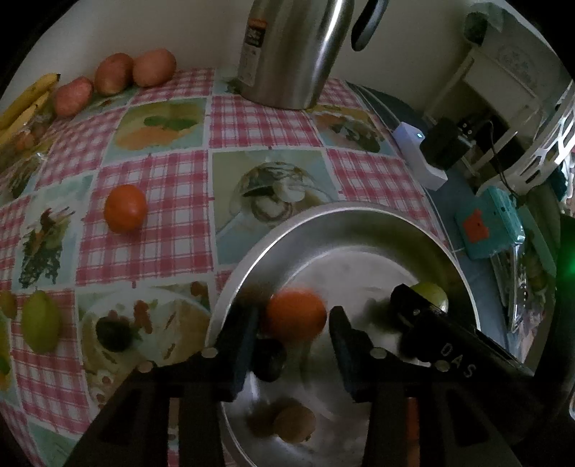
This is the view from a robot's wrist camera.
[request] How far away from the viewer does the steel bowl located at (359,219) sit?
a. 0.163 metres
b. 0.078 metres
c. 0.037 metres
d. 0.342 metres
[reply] a
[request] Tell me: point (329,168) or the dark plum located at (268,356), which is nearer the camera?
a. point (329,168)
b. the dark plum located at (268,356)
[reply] b
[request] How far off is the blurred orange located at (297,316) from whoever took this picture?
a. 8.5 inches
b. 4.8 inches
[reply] b
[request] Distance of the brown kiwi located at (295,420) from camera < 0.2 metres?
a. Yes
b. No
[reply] a
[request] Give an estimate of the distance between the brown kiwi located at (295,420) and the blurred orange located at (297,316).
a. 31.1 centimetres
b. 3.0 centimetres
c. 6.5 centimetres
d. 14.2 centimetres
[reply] c
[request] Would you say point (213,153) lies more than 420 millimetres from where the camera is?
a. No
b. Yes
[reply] a
